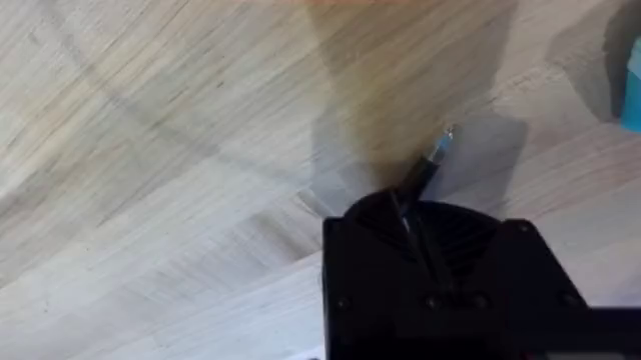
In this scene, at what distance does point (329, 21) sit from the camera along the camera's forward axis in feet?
0.519

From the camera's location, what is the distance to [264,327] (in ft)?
0.905

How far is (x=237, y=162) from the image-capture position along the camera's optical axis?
198mm

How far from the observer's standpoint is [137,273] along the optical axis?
249 mm

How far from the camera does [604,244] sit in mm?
220

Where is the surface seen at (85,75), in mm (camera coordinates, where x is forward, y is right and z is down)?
(175, -112, -52)

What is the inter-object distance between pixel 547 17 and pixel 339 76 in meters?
0.091

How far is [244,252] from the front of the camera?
0.769 feet

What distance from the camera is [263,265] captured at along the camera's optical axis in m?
0.241

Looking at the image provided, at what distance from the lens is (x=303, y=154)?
19.4 cm

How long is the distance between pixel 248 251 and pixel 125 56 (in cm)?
12.9

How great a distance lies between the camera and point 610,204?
0.204m

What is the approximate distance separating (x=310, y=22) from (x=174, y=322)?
9.31 inches

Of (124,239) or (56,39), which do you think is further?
(124,239)

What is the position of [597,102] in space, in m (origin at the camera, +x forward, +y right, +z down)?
(0.173, 0.133, -0.039)

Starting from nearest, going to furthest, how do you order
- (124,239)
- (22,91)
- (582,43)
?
(582,43)
(22,91)
(124,239)

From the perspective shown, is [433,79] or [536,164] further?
[536,164]

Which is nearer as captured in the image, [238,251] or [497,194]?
[497,194]

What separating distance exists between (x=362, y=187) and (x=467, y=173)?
0.057 meters

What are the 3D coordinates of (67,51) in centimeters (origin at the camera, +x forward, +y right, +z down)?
(16.9, -11.6, -6.1)

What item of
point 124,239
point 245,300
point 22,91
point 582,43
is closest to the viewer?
point 582,43

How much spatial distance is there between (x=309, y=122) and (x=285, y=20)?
48mm
